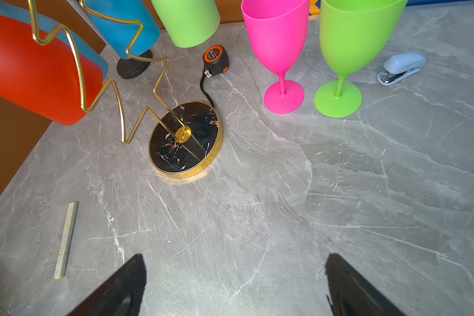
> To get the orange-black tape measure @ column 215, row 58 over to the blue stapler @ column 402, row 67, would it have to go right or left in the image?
right
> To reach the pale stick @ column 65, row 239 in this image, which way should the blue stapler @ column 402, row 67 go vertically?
down
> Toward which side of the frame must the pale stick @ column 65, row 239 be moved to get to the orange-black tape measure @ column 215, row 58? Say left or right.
right
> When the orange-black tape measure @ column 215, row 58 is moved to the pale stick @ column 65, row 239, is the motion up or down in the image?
down
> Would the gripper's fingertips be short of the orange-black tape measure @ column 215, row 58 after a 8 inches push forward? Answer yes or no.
yes
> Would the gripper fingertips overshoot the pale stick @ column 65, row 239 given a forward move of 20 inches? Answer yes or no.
yes
